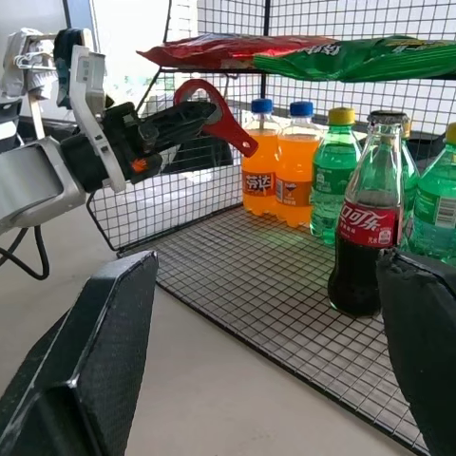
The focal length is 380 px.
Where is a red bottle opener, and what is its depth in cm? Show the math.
Location: (221, 125)
Endpoints: (205, 131), (228, 108)
Size in pixels = sqrt((228 - 205)**2 + (131 - 108)**2) = 33 px
Real size ~ 3.2 cm
Depth = focal length * real size / size in pixels = 380 * 3.2 / 33 = 36.8 cm
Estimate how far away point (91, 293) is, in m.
0.072
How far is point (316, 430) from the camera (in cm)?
24.6
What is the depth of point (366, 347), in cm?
31.1
